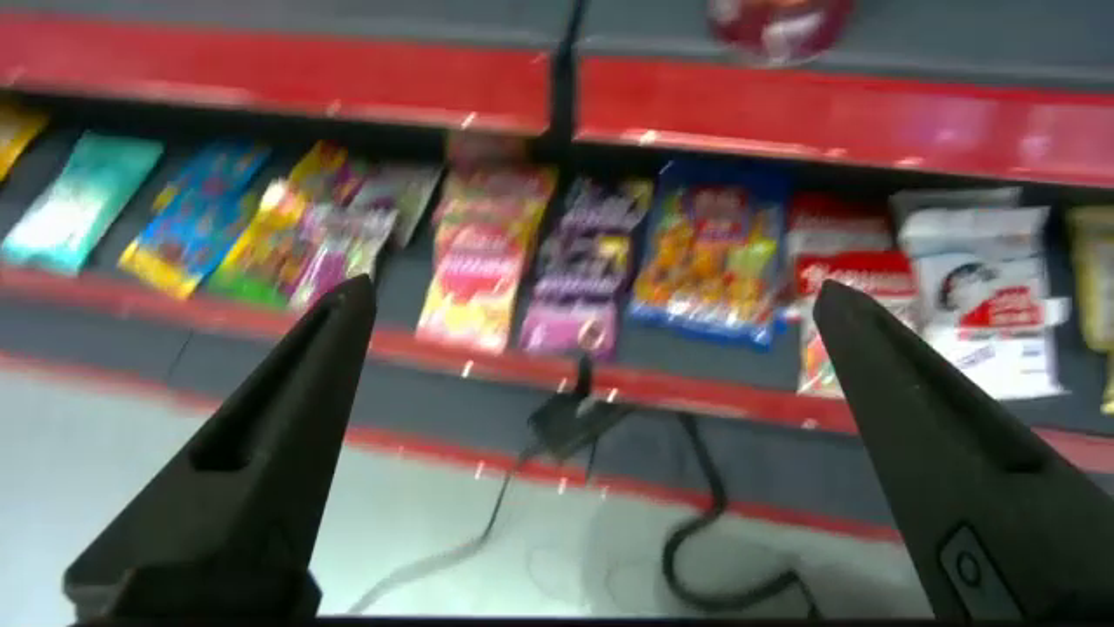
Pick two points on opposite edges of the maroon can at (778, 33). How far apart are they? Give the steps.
True size ≈ 5.7 cm
Endpoints: (714, 33), (839, 33)
Apparent size = 839 - 714 = 125 px
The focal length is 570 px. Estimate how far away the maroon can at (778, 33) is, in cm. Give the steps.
Distance from the camera = focal length × true size / apparent size = 570 × 5.7 / 125 = 26.0 cm
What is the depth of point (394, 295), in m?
0.736
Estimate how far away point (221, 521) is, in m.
0.071
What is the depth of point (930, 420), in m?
0.091
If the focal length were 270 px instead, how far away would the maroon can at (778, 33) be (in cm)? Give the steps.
Distance from the camera = focal length × true size / apparent size = 270 × 5.7 / 125 = 12.3 cm
